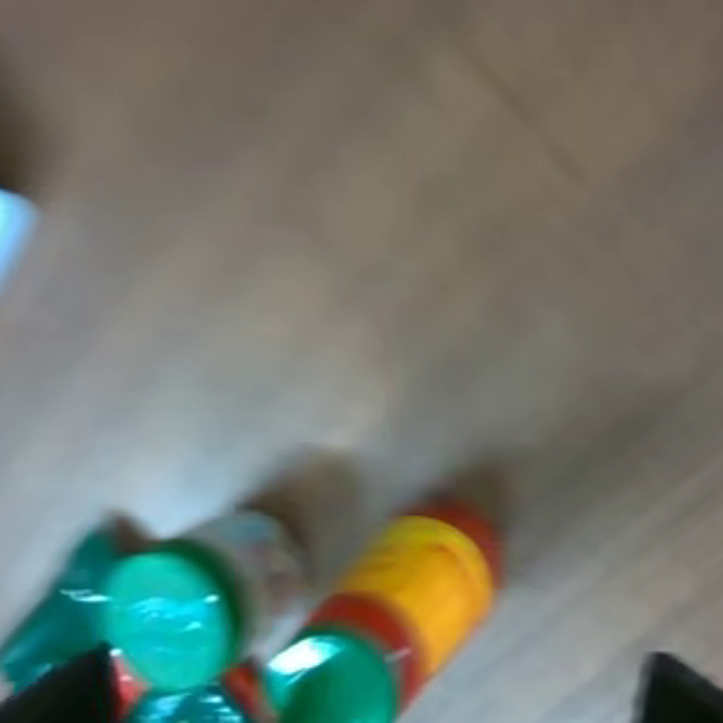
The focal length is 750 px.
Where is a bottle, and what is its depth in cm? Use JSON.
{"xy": [406, 609], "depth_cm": 26.1}
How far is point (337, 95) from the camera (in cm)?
35.8
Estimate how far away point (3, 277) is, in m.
0.441
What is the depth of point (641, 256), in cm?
32.0
